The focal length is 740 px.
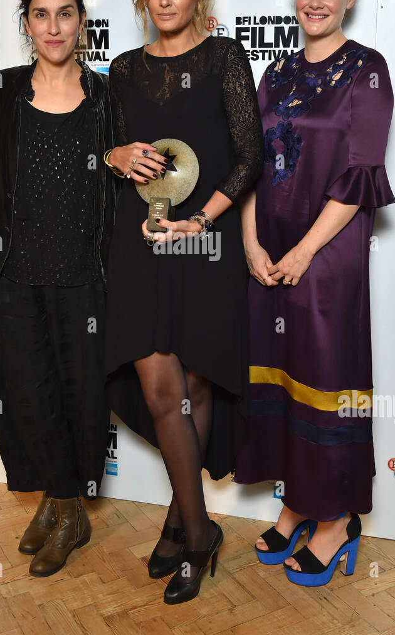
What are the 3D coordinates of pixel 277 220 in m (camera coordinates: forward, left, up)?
(2.42, -0.26, 0.32)

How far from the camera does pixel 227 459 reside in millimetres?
2733

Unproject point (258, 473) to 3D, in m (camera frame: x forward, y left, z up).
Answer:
(2.74, -0.22, -0.57)

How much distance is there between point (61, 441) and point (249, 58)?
1.56 meters

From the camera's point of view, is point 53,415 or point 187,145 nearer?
point 187,145

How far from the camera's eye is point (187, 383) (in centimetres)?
246

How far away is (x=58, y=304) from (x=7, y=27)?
1177 mm

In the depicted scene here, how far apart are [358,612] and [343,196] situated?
136 centimetres

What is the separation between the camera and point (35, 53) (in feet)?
9.19

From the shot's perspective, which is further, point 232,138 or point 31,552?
point 31,552

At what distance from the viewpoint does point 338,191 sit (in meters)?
2.24

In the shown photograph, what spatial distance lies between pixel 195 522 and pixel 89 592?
459 mm

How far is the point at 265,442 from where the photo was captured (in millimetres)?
2703

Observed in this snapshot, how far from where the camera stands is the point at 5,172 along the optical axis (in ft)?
7.96

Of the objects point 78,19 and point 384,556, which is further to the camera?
point 384,556

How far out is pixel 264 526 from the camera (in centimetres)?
301

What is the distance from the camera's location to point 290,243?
2.42 m

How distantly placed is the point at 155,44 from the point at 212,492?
1773 mm

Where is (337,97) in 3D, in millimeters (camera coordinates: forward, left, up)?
(2211, -426, 667)

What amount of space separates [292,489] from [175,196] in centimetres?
110

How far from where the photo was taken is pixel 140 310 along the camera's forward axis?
7.60 feet
